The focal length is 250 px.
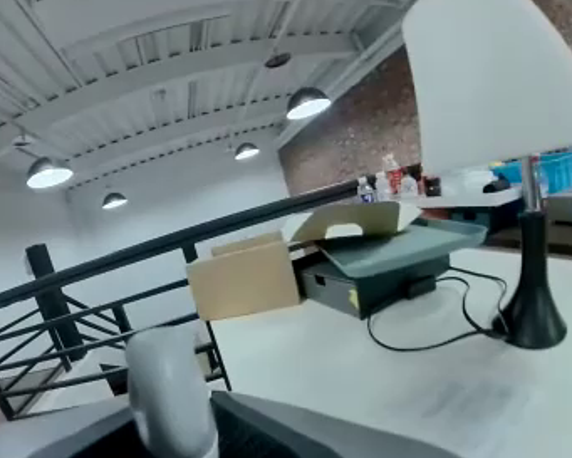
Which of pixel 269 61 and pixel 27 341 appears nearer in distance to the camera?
pixel 27 341

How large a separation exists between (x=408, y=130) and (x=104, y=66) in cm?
370.7

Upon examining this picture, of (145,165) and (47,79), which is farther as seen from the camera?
(145,165)

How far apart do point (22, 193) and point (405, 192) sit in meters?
5.294

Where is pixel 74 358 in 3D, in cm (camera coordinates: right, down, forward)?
(-190.0, 120.3, 159.9)

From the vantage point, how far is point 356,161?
4.535m

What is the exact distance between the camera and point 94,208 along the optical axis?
4.785 metres

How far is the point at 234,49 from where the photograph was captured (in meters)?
2.791

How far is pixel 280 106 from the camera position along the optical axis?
5112mm

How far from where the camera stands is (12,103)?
160.2 cm

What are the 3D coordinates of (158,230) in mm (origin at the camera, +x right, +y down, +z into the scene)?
(-2895, -23, 5360)

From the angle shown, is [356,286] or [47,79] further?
[47,79]

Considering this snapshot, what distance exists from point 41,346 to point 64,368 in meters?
1.774

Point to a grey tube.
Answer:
(171, 423)

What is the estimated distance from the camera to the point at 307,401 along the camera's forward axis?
0.243 metres

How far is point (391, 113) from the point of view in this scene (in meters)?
3.547

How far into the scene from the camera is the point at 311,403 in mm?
239

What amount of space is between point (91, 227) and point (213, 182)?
3.150 meters
